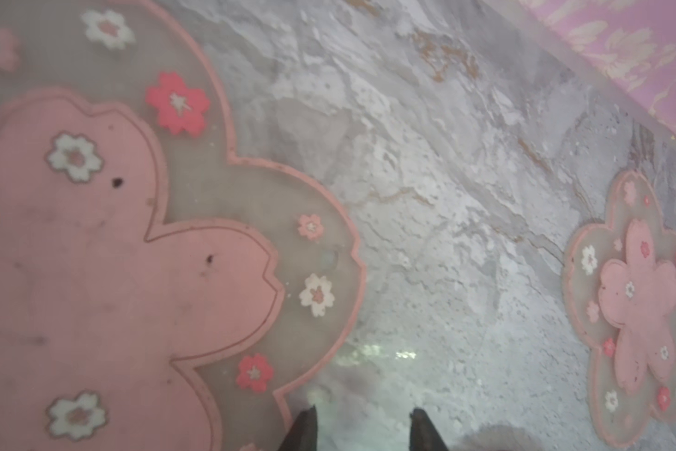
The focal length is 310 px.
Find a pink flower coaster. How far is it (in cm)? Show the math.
Location: (630, 279)
Edges: (608, 196), (659, 419)
Size in pixels = sqrt((659 - 608)^2 + (419 - 196)^2) = 229 px
Real size: about 14.1 cm
Distance from the camera = focal length * real size / size in pixels = 310 * 14.1 / 229 = 19.1 cm
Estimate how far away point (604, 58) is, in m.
0.216
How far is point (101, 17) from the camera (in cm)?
8.0
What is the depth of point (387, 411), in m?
0.112
